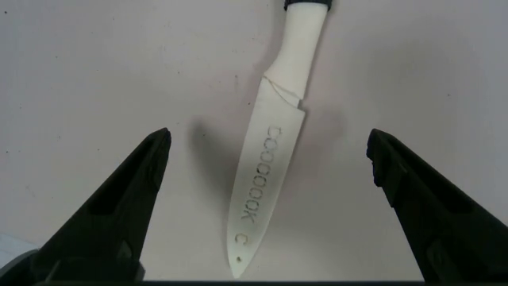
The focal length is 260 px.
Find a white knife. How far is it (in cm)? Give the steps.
Position in the image: (278, 115)
Opposite edges: (248, 129), (295, 142)
Span in the image = √((295 − 248)² + (142 − 129)²) = 49 px
Physical span ≈ 2.5 cm
Distance from the camera = focal length × physical span ÷ span in the image = 260 × 2.5 ÷ 49 = 13.3 cm
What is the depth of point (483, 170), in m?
0.136
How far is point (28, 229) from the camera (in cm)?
15.2
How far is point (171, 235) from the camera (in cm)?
14.8
